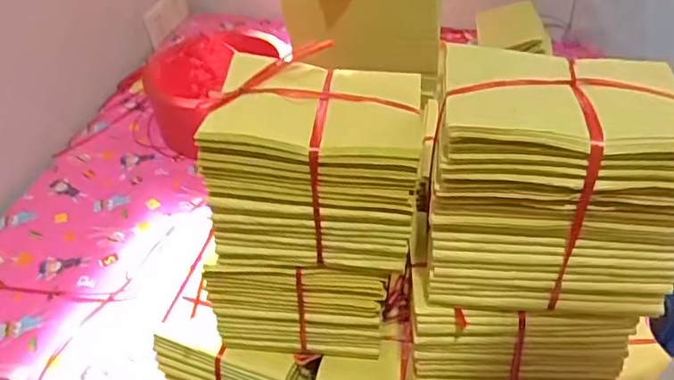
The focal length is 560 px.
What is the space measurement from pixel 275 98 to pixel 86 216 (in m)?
0.631

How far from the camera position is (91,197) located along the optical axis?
3.194 ft

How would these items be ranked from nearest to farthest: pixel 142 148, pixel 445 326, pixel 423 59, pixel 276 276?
pixel 445 326 < pixel 276 276 < pixel 423 59 < pixel 142 148

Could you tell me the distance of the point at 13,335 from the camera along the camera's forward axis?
0.770 metres

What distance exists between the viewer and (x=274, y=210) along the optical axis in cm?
44.3

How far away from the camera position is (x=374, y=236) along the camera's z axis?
0.448 metres

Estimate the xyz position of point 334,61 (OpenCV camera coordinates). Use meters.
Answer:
(-0.004, -0.216, 0.943)

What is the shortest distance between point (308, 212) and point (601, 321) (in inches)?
9.13

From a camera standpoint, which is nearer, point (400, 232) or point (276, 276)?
point (400, 232)

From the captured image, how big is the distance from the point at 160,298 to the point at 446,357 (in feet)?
1.598

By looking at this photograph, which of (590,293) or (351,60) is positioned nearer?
(590,293)

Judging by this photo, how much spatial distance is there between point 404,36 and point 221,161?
52.3 cm

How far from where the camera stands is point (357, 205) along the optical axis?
42.8 cm

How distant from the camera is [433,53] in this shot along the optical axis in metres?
0.900

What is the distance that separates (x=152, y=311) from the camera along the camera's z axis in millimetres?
787

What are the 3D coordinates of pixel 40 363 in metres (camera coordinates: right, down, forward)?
(-0.387, 0.226, 0.735)

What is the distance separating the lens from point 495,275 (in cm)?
39.4

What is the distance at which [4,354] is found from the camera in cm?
75.0

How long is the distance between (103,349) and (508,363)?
0.539 meters

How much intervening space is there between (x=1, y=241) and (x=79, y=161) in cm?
20.8

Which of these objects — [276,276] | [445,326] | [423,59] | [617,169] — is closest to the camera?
[617,169]

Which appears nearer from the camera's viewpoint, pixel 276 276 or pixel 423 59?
pixel 276 276

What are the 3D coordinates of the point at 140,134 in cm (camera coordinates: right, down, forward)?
(-37.9, -10.7, 108.4)
